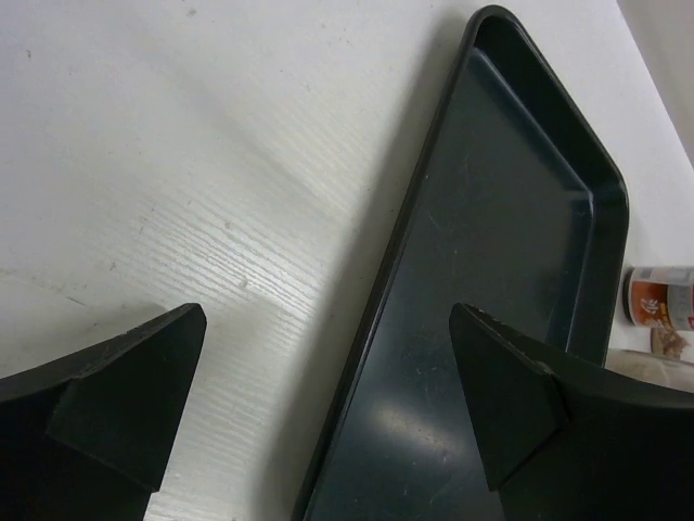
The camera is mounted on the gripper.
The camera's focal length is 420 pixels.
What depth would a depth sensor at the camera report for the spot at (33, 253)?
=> Approximately 137 mm.
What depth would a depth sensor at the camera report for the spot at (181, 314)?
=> Approximately 135 mm.
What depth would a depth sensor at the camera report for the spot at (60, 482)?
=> Approximately 78 mm.
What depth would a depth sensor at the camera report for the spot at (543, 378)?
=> Approximately 79 mm.
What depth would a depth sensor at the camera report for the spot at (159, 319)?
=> Approximately 128 mm.
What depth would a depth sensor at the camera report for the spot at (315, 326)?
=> Approximately 201 mm.
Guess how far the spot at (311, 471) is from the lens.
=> Approximately 185 mm.
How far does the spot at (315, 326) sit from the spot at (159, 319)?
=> Approximately 85 mm.
